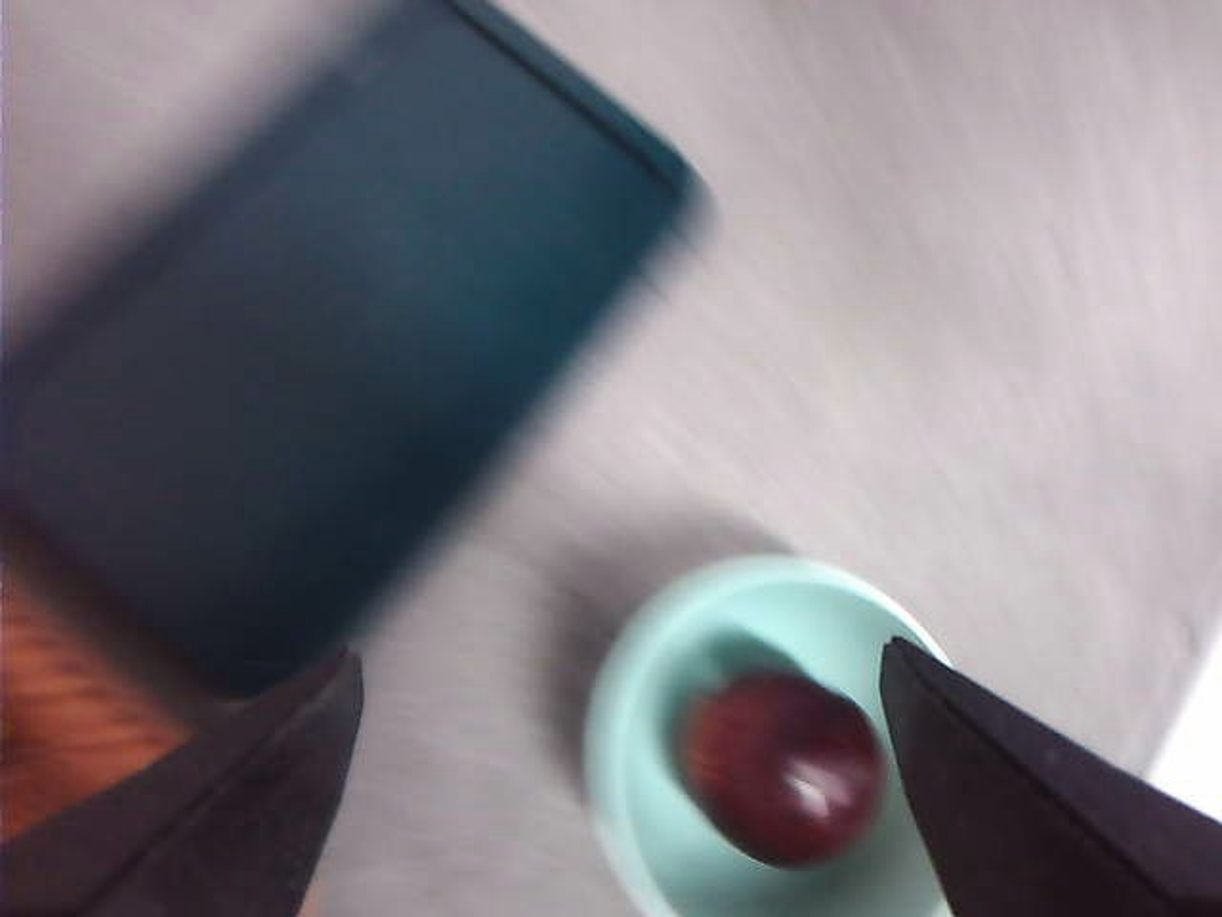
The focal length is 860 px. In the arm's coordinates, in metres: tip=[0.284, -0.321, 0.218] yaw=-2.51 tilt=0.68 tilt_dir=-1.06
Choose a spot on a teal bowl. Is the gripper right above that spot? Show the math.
Teal bowl: pixel (753, 612)
Spot straight below the gripper: (579, 715)
Offset right in the picture ~ 0.063 m
Offset up in the picture ~ 0.036 m
Picture right, in the arm's axes = (cos(yaw), sin(yaw)) = (cos(-2.51), sin(-2.51)) = (-0.807, -0.590)
Picture up, in the arm's axes = (-sin(yaw), cos(yaw)) = (0.590, -0.807)
Move = offset right * picture right + offset up * picture up = 0.063 * (-0.807, -0.590) + 0.036 * (0.590, -0.807) = (-0.030, -0.066) m
Target = tip + move = (0.284, -0.321) + (-0.030, -0.066) = (0.254, -0.387) m
Length of the move = sqrt((-0.030)**2 + (-0.066)**2) = 0.072 m
Lined up (within 0.02 m)? 0.072 >= 0.02, so no
